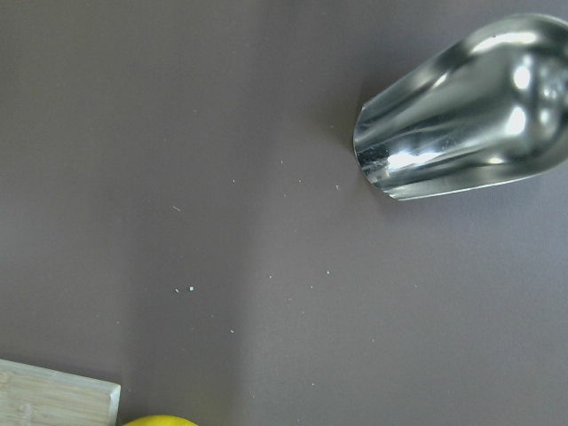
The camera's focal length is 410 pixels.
**Question:** What is the Euclidean distance between the spot at (281, 264) and the spot at (227, 275), in m? Answer in JSON.
**Answer:** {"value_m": 0.042}

**Question:** Does the spot at (508, 404) lie farther from the camera than the spot at (448, 122)? Answer in JSON.
**Answer:** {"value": true}

**Question:** What is the depth value of the spot at (275, 71), in m? Answer in JSON.
**Answer:** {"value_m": 0.293}

**Question:** Please report the distance between the lens and the spot at (281, 264). (in m) Answer in JSON.
**Answer:** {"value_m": 0.306}

